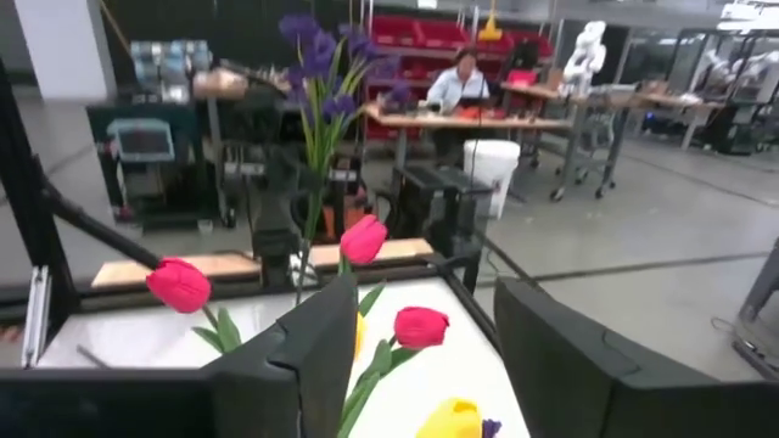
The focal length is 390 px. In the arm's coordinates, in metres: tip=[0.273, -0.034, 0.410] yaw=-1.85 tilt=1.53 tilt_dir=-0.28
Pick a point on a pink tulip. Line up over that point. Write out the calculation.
Pink tulip: pixel (363, 237)
Where the gripper would land: below the image
Error right in the image ≈ -0.035 m
Error up in the image ≈ 0.237 m
Image right, in the arm's axes = (cos(yaw), sin(yaw)) = (cos(-1.85), sin(-1.85)) = (-0.276, -0.961)
Image up, in the arm's axes = (-sin(yaw), cos(yaw)) = (0.961, -0.276)
Move = error right × image right + error up × image up = -0.035 × (-0.276, -0.961) + 0.237 × (0.961, -0.276) = (0.237, -0.032) m
Goal = tip + move = (0.273, -0.034) + (0.237, -0.032) = (0.510, -0.066) m
Distance to move = √(0.237² + (-0.032)²) = 0.239 m
Lined up to begin with (within 0.02 m)? 0.239 ≥ 0.02, so no
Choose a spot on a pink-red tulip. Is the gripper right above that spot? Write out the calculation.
Pink-red tulip: pixel (177, 281)
Where the gripper would land: below the image
Error right in the image ≈ -0.169 m
Error up in the image ≈ 0.158 m
Image right, in the arm's axes = (cos(yaw), sin(yaw)) = (cos(-1.85), sin(-1.85)) = (-0.276, -0.961)
Image up, in the arm's axes = (-sin(yaw), cos(yaw)) = (0.961, -0.276)
Move = error right × image right + error up × image up = -0.169 × (-0.276, -0.961) + 0.158 × (0.961, -0.276) = (0.198, 0.119) m
Goal = tip + move = (0.273, -0.034) + (0.198, 0.119) = (0.471, 0.085) m
Distance to move = √(0.198² + 0.119²) = 0.231 m
Lined up (within 0.02 m)? 0.231 ≥ 0.02, so no
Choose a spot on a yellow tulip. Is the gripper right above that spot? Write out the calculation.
Yellow tulip: pixel (453, 421)
Where the gripper would land: below the image
Error right in the image ≈ 0.022 m
Error up in the image ≈ 0.047 m
Image right, in the arm's axes = (cos(yaw), sin(yaw)) = (cos(-1.85), sin(-1.85)) = (-0.276, -0.961)
Image up, in the arm's axes = (-sin(yaw), cos(yaw)) = (0.961, -0.276)
Move = error right × image right + error up × image up = 0.022 × (-0.276, -0.961) + 0.047 × (0.961, -0.276) = (0.039, -0.034) m
Goal = tip + move = (0.273, -0.034) + (0.039, -0.034) = (0.312, -0.068) m
Distance to move = √(0.039² + (-0.034)²) = 0.052 m
Lined up (within 0.02 m)? 0.052 ≥ 0.02, so no
